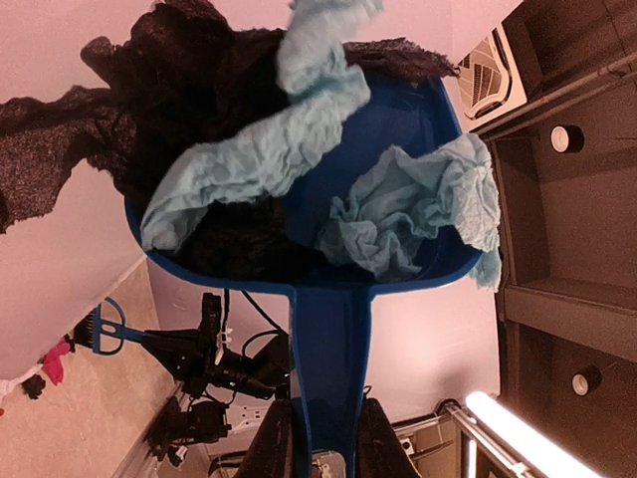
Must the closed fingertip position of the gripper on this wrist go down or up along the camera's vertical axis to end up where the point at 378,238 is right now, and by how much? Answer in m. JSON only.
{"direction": "up", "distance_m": 0.051}

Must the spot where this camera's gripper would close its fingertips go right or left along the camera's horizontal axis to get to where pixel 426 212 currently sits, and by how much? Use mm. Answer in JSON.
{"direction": "right", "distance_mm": 32}

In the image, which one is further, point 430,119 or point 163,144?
point 430,119

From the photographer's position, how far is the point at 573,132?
5.343 feet

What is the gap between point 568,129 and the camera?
1.629m

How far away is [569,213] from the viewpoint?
2.662 meters

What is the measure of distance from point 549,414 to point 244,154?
13.594 feet

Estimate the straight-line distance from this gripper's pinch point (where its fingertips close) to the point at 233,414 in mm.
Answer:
665

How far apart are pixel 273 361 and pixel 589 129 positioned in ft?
10.077

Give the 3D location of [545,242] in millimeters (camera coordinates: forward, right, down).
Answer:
(3033, 2271, 28)

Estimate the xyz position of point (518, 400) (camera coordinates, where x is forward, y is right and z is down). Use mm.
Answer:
(2962, 2043, 1657)

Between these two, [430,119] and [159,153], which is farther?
[430,119]

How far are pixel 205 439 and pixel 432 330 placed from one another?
2.231ft

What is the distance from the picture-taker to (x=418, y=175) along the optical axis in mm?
103

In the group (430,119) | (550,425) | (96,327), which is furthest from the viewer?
(550,425)

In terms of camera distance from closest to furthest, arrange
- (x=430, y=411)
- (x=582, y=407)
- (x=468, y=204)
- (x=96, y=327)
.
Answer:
(x=468, y=204), (x=96, y=327), (x=430, y=411), (x=582, y=407)

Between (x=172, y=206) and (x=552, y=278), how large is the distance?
144.90 inches

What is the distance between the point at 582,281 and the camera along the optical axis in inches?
100.84

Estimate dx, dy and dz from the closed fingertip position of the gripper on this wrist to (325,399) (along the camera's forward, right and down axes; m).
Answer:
(-0.012, 0.000, -0.010)

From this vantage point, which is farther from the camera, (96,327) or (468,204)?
(96,327)

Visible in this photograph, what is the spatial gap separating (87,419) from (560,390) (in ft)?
12.512

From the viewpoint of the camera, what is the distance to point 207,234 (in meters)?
0.104

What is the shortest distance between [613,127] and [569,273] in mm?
1424

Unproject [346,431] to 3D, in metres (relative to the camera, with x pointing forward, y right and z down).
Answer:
(0.081, 0.007, 0.049)

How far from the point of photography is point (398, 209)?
106mm

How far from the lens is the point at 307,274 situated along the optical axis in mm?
109

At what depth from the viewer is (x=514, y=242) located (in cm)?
301.8
